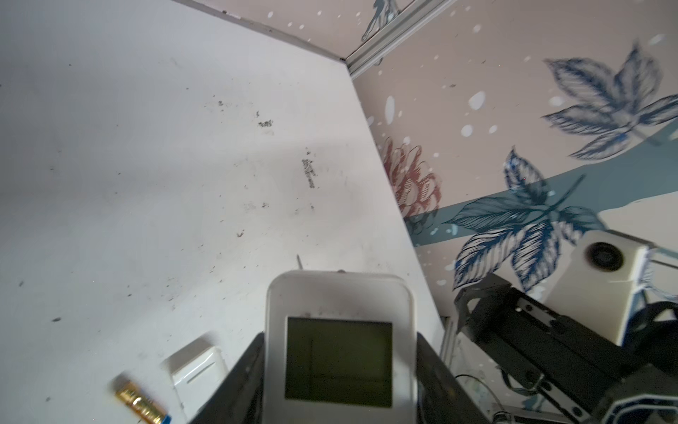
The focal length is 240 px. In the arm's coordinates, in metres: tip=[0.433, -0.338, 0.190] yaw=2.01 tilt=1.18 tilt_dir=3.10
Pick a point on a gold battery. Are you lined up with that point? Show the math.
Gold battery: pixel (130, 395)
Where the gripper would land if it went straight down: (174, 346)
Error right in the picture ≈ -0.020 m
Error up in the picture ≈ -0.028 m
Picture right, in the arm's axes = (cos(yaw), sin(yaw)) = (cos(2.01), sin(2.01)) = (-0.425, 0.905)
Picture up, in the arm's axes = (-sin(yaw), cos(yaw)) = (-0.905, -0.425)
Move = error right × picture right + error up × picture up = -0.020 × (-0.425, 0.905) + (-0.028) × (-0.905, -0.425) = (0.034, -0.006) m
Goal = tip + move = (0.433, -0.338) + (0.034, -0.006) = (0.467, -0.344) m
Distance to move = √(0.034² + (-0.006)²) = 0.035 m
Lined up (within 0.02 m)? 0.035 ≥ 0.02, so no
